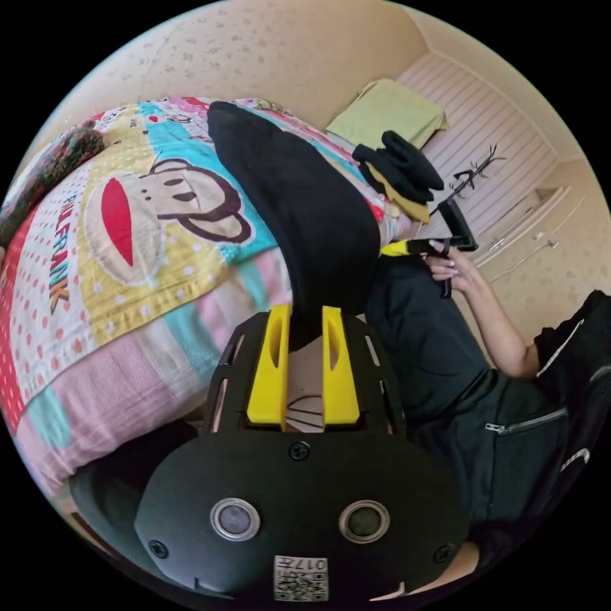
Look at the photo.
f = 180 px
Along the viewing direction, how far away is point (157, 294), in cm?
Approximately 10.4cm.
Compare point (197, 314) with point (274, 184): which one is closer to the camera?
Point (197, 314) is closer.
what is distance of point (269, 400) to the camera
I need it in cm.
About 6.6cm from the camera.
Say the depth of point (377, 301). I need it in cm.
That's 45.7cm.
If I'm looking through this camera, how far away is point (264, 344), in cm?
Roughly 9.0cm.
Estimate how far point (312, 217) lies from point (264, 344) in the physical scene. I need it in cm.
Estimated: 20.1cm.
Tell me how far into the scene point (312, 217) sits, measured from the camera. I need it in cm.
It's roughly 22.6cm from the lens.
